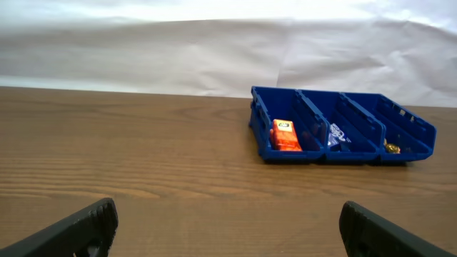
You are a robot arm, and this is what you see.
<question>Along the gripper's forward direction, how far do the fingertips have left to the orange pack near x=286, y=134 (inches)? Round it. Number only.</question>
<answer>11</answer>
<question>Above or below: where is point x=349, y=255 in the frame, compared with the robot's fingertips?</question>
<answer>below</answer>
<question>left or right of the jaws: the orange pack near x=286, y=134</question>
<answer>right</answer>
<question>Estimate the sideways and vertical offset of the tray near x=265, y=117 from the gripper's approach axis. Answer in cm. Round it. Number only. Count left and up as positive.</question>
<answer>(-5, -8)</answer>
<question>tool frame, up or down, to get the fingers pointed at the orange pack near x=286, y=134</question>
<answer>down</answer>
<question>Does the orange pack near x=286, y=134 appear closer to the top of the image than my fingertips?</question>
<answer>yes</answer>
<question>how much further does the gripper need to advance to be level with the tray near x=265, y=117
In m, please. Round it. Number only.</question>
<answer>0.29</answer>
